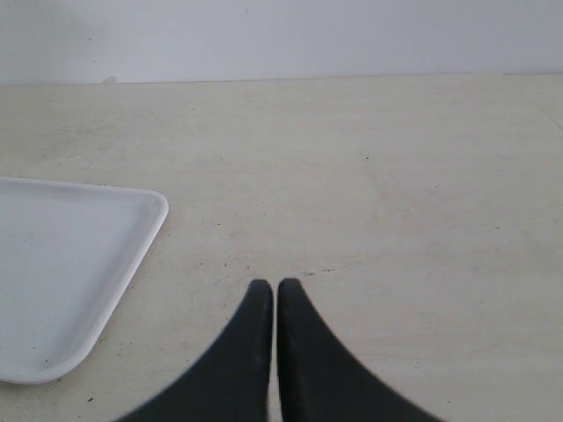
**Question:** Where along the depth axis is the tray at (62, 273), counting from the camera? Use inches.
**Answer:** 14in.

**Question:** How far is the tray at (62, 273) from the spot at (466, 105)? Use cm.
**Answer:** 51cm.

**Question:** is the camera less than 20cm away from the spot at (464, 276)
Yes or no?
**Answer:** No.

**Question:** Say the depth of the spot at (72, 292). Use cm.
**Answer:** 33cm.

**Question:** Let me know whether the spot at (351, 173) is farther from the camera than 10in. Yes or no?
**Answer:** Yes.

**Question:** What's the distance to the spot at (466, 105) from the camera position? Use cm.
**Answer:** 57cm.

